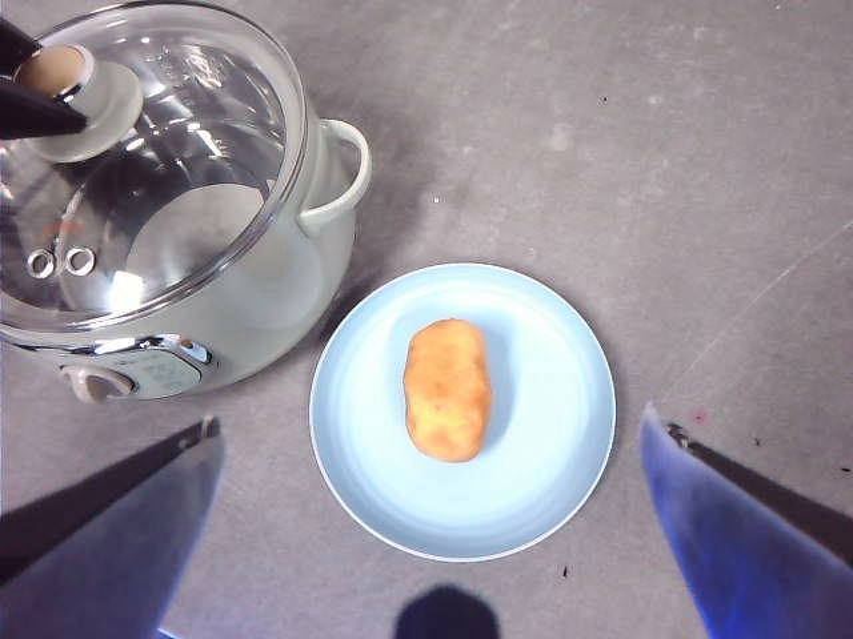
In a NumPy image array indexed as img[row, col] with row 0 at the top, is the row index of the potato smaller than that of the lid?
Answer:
no
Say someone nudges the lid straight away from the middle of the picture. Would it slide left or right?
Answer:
left
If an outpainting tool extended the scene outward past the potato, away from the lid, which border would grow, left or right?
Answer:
right
